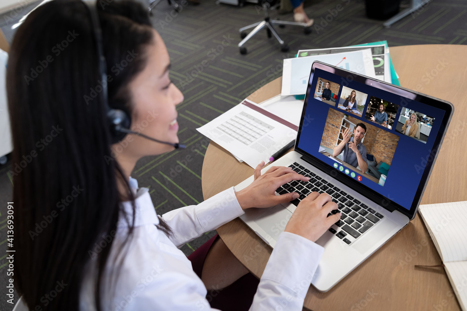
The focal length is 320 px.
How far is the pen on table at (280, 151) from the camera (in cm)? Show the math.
Opposite edges: (270, 160), (295, 140)
Actual size ~ 10.1 cm
Apparent size = sqrt((295 - 270)**2 + (160 - 140)**2) = 32 px
Depth = focal length * actual size / apparent size = 320 * 10.1 / 32 = 101.0 cm
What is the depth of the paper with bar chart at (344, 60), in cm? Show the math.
Opposite edges: (282, 78), (373, 65)
Actual size ~ 35.8 cm
Apparent size = sqrt((373 - 282)**2 + (78 - 65)**2) = 92 px
Depth = focal length * actual size / apparent size = 320 * 35.8 / 92 = 124.5 cm
